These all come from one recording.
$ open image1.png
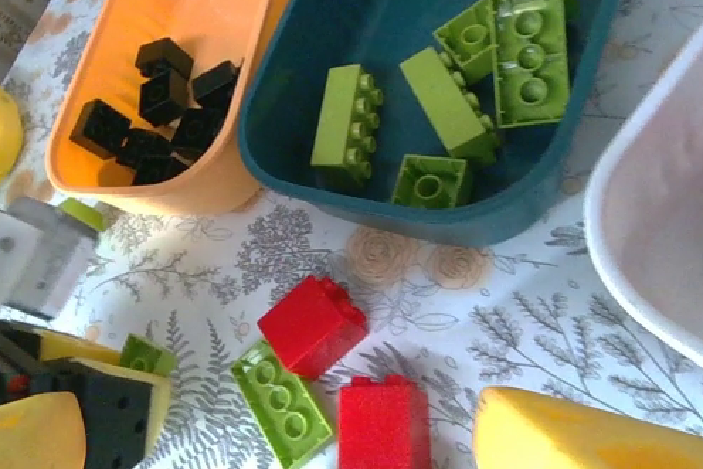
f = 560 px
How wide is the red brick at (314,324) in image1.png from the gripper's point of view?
I'd put it at 4.5 centimeters.
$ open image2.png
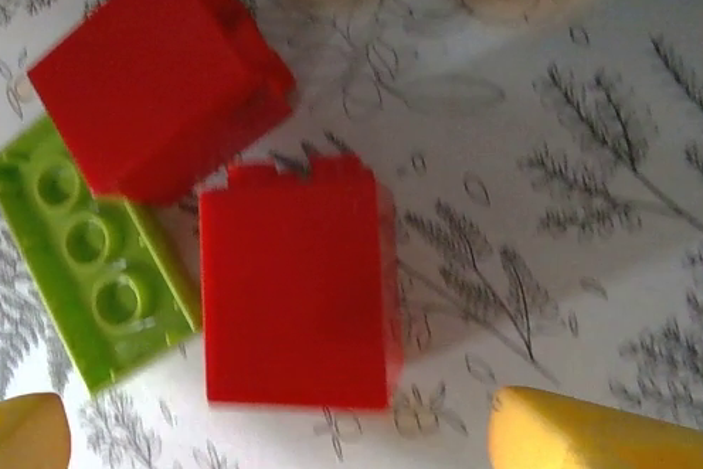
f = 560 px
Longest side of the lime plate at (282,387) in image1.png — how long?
It measures roughly 6.6 centimeters.
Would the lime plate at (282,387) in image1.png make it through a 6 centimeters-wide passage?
Yes.
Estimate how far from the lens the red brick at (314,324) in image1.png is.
Depth: 26.6 centimeters.
